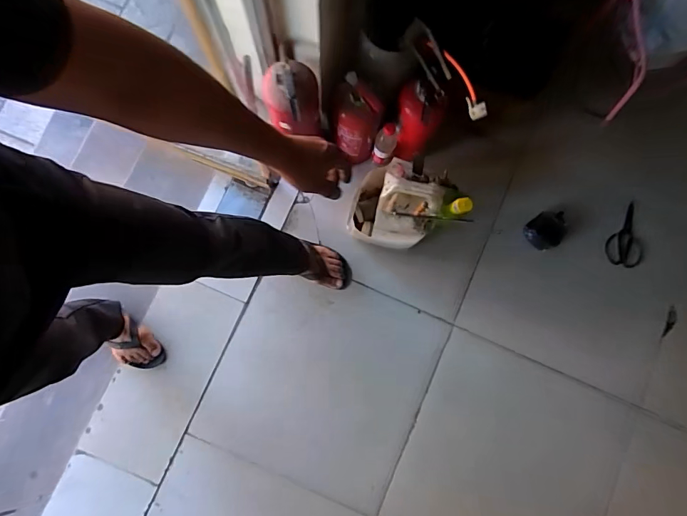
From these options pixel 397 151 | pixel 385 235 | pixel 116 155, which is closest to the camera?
pixel 385 235

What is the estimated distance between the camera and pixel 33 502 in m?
1.13

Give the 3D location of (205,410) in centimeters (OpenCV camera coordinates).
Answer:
(-40.5, 44.9, 121.8)

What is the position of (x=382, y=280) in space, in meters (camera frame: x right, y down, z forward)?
(0.119, 0.069, 1.270)

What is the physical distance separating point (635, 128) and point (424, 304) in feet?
2.94

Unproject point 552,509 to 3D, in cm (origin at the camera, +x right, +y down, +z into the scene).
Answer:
(59.7, 71.7, 118.4)

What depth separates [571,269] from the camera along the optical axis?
1304mm

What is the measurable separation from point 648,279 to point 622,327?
0.548ft

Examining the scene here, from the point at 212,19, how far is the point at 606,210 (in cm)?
122.9

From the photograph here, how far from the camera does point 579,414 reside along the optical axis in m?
1.24

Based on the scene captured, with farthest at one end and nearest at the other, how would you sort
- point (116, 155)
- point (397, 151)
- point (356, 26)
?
point (116, 155)
point (397, 151)
point (356, 26)

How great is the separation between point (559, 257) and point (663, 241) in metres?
0.30

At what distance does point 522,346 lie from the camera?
1.24 meters

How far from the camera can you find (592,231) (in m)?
1.29

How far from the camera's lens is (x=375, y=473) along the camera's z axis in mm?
1220

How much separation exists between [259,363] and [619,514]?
111.3 centimetres

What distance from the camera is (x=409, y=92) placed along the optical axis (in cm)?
100.3

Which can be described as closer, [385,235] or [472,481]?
[385,235]

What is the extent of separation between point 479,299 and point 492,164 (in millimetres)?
431

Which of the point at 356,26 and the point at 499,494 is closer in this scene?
the point at 356,26

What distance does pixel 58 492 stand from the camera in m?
1.13

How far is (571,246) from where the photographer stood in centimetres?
130.7

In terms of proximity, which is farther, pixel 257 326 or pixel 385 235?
pixel 257 326
